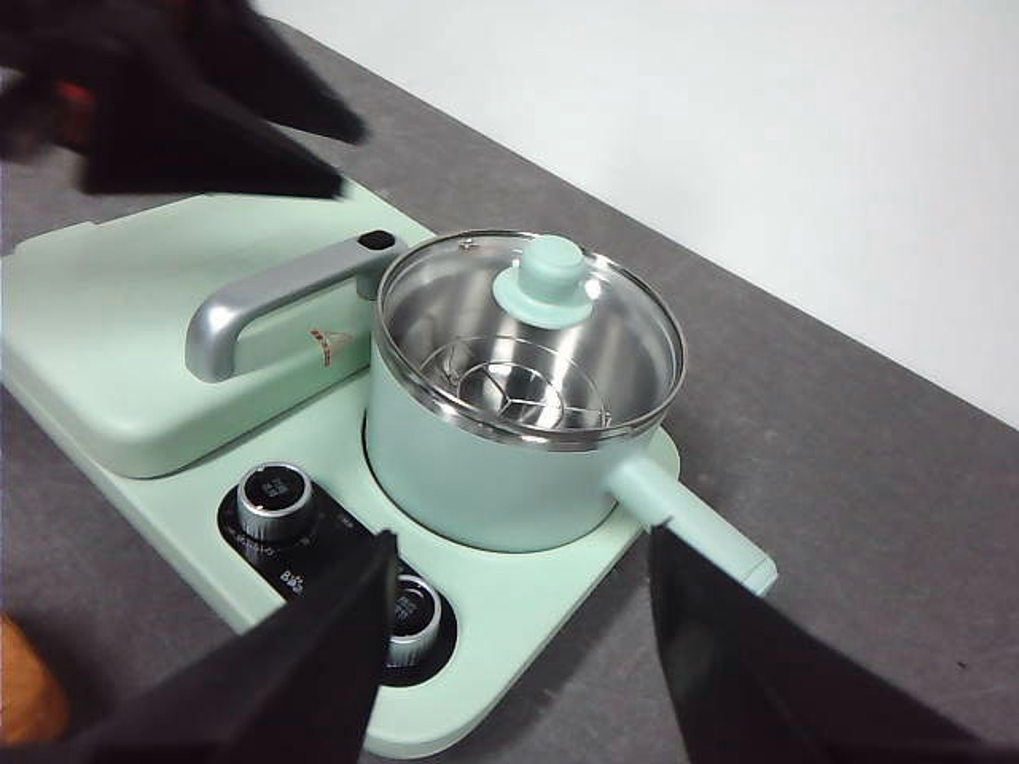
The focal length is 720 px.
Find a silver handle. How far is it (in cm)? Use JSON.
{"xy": [366, 255], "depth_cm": 39.9}
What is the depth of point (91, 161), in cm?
23.5
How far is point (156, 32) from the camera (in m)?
0.226
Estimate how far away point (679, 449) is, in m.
0.526
